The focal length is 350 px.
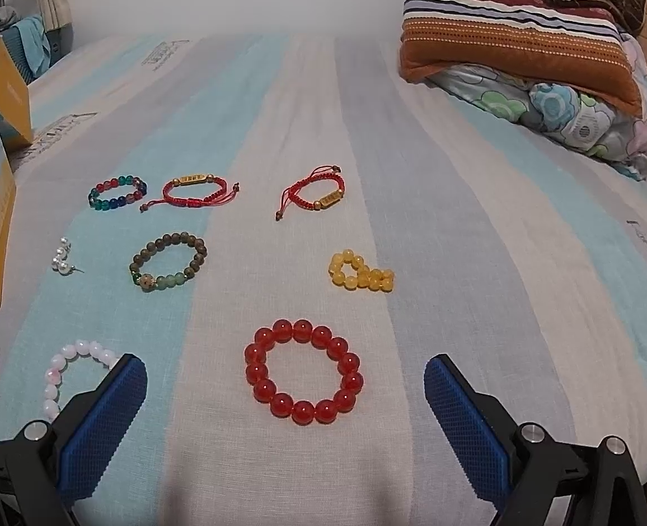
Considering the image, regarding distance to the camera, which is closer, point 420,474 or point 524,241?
point 420,474

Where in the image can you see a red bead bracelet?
(304,379)

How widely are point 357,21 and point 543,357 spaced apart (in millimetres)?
1207

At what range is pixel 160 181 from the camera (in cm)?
34.5

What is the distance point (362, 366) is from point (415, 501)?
0.096 metres

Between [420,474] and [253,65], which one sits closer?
[420,474]

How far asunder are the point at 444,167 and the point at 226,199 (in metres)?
0.295

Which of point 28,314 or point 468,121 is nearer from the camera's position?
point 28,314

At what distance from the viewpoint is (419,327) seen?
24.8cm

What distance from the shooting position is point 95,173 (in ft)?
1.148

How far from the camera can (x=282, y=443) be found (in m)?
0.178

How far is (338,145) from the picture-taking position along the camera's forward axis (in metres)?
0.449

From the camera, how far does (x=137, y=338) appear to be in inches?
8.31

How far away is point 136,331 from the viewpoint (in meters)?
0.214

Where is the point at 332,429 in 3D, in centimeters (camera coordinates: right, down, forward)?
(0.7, 9.8, 18.8)

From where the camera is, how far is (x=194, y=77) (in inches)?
26.62

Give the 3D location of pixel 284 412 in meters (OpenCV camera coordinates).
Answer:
(-0.021, 0.087, 0.188)

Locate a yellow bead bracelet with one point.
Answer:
(360, 271)

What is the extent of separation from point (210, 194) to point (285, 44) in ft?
2.758
